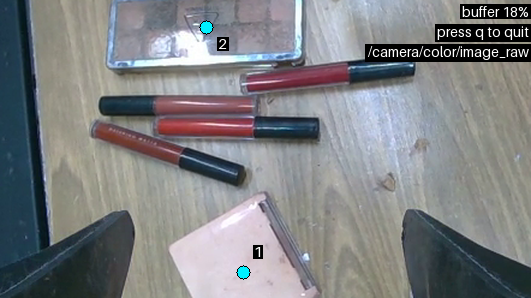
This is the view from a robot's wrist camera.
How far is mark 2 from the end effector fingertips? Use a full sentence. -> The distance separating mark 2 from the fingertips is 189 mm.
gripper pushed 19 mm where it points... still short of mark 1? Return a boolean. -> True
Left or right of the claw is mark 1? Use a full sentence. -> To line up with mark 1, the gripper must shift left.
